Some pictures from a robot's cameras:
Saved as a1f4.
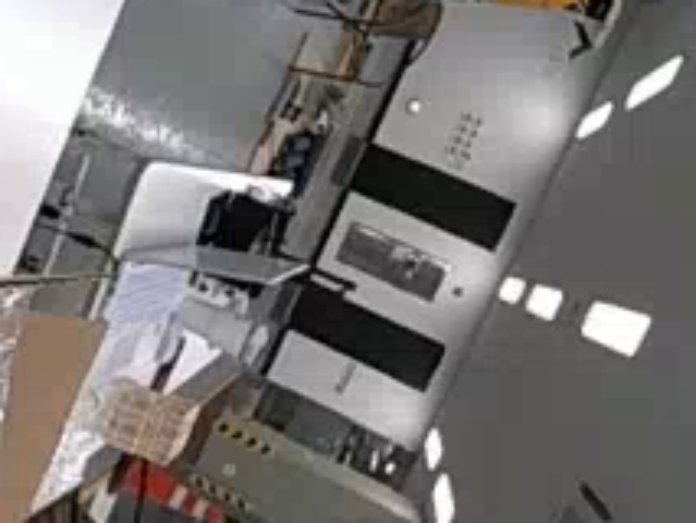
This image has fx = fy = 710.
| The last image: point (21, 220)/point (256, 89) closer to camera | point (21, 220) |
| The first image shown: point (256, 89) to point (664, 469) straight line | 9.4 ft |
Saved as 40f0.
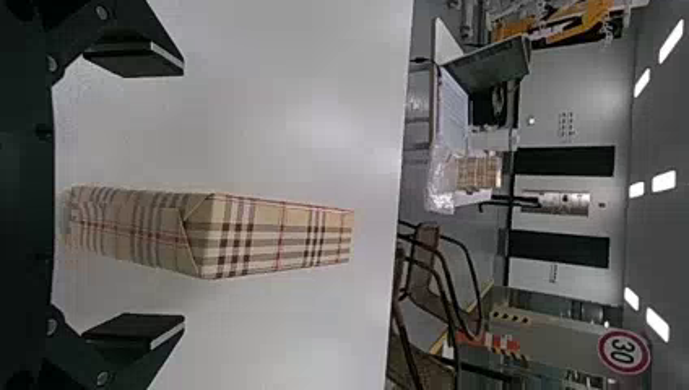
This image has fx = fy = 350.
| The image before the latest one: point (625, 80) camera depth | 29.0 ft |
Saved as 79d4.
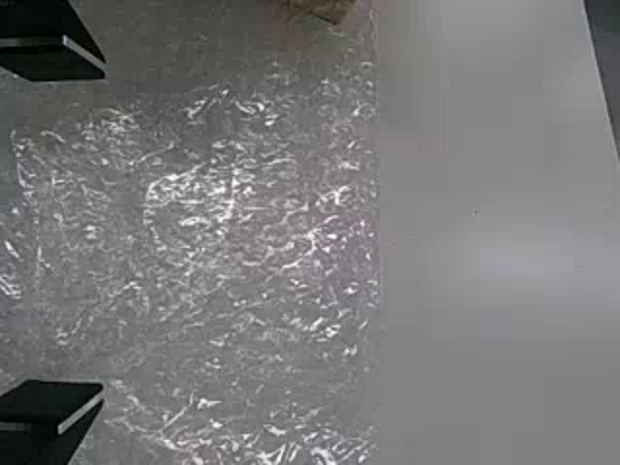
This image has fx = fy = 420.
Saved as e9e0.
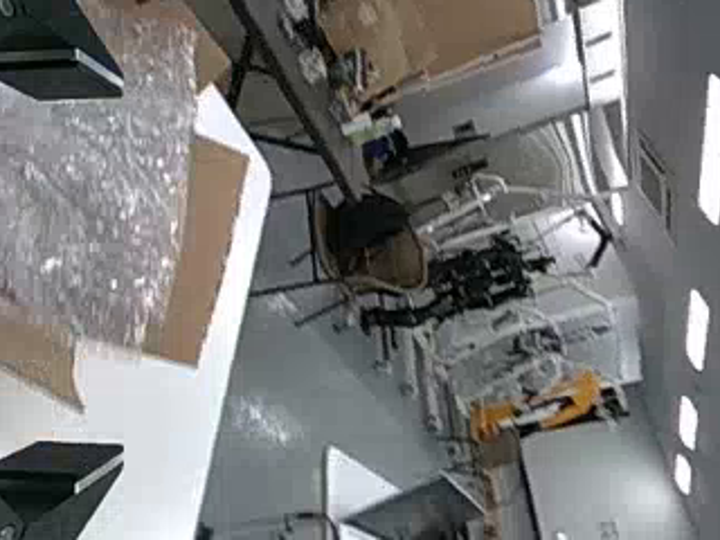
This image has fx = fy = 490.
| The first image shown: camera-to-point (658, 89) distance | 23.9 ft |
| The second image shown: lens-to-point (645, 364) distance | 12.0 ft |
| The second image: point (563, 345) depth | 21.8 ft |
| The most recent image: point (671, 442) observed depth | 26.6 ft |
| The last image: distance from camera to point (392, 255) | 7.6 ft |
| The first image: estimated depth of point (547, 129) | 34.7 ft |
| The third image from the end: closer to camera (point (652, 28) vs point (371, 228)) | point (371, 228) |
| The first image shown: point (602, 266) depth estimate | 20.8 ft |
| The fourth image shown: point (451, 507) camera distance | 3.5 ft |
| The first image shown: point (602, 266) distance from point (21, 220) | 20.7 ft |
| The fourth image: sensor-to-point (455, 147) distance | 15.2 ft |
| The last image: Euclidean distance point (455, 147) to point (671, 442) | 22.4 ft |
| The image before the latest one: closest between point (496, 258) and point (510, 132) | point (496, 258) |
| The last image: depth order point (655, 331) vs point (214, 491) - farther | point (655, 331) |
